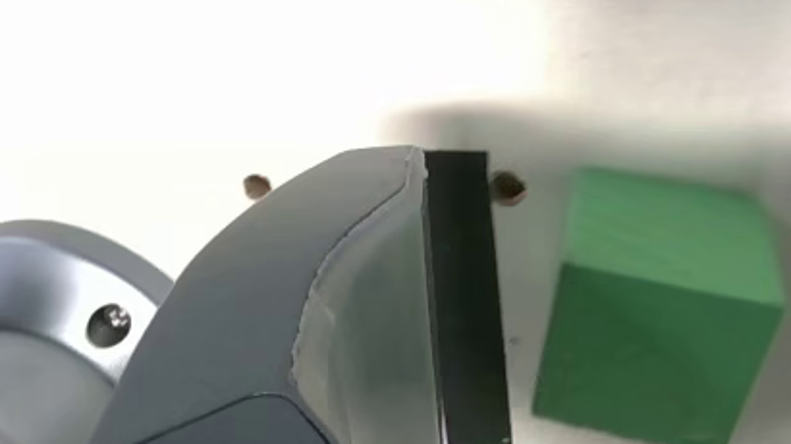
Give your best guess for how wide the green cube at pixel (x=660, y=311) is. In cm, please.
In reality, the green cube at pixel (x=660, y=311) is 3.9 centimetres wide.
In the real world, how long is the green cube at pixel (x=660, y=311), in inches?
Lengthwise, the green cube at pixel (x=660, y=311) comes in at around 2.2 inches.
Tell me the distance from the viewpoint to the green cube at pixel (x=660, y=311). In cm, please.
Measured from the camera, the green cube at pixel (x=660, y=311) is 13.6 centimetres away.
